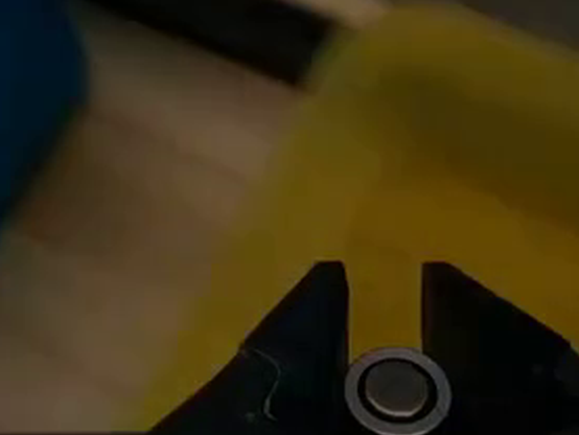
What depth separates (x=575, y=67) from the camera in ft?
0.44

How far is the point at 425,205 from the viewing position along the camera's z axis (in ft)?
0.64

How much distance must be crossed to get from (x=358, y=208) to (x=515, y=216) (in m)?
0.04

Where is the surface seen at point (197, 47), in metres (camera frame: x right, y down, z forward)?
(-0.031, -0.057, 0.226)

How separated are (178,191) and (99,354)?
53mm

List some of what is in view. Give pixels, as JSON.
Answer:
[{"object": "battery", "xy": [398, 392]}]

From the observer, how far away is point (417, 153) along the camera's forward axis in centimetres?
19.9

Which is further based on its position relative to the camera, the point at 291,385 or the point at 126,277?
the point at 126,277

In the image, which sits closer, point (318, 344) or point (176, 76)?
point (318, 344)

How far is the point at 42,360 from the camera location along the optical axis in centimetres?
20.2

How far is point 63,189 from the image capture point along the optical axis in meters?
0.22

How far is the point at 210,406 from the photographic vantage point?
0.06 meters

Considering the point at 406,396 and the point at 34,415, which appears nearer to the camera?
the point at 406,396

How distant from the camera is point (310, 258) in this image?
0.19 meters

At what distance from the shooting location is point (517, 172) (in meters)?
0.18

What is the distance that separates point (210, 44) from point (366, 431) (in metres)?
0.17

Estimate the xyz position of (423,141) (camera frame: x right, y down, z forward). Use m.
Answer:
(0.039, -0.022, 0.197)

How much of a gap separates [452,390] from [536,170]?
0.11 meters
